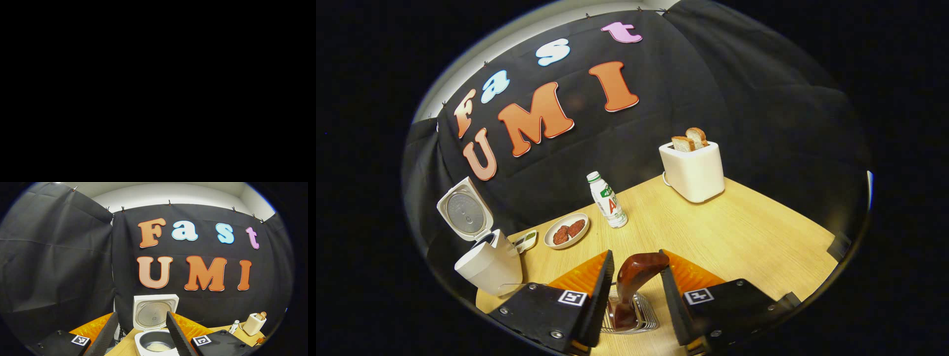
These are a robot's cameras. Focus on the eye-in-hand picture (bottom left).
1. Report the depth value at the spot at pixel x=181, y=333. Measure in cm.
roughly 8.6 cm
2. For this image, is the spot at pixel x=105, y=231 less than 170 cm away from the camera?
yes
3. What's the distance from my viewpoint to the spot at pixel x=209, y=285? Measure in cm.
roughly 72.7 cm
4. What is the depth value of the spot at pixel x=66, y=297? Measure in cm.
roughly 44.8 cm
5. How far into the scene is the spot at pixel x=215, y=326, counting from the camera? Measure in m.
roughly 0.680 m
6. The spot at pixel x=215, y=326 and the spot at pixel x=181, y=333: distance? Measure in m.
roughly 0.960 m
